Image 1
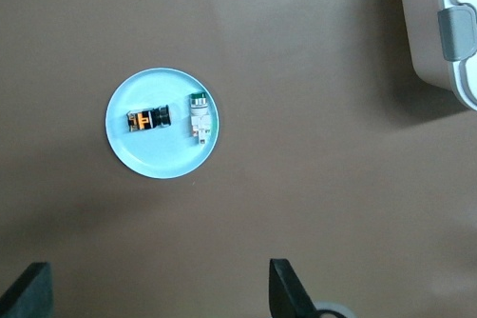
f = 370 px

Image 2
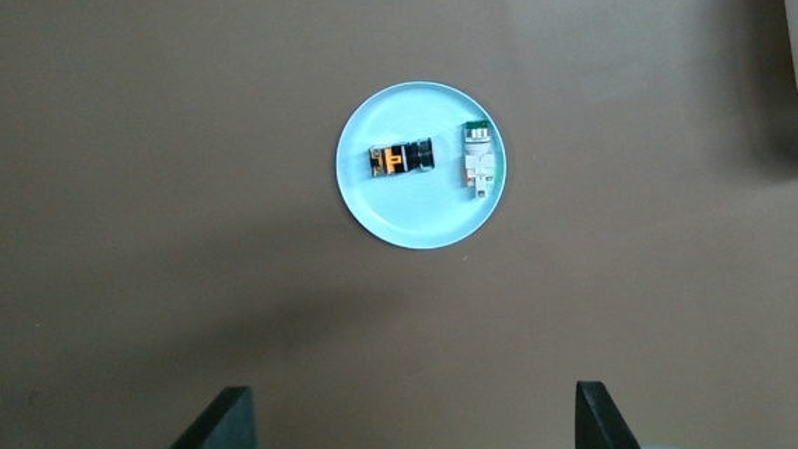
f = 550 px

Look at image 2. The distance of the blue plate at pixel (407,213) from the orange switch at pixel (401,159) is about 7.0 cm.
